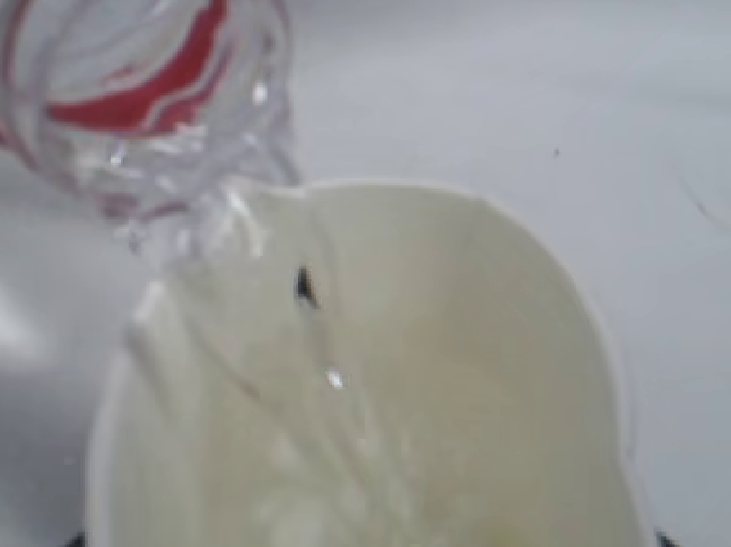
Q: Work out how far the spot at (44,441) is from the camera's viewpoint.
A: 18.2 cm
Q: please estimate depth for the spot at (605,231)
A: 21.3 cm
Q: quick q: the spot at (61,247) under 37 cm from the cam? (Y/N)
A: Y
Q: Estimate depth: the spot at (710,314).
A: 19.7 cm
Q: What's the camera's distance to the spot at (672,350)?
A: 19.1 cm
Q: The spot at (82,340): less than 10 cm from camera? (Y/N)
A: N
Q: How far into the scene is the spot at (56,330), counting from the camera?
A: 20.2 cm
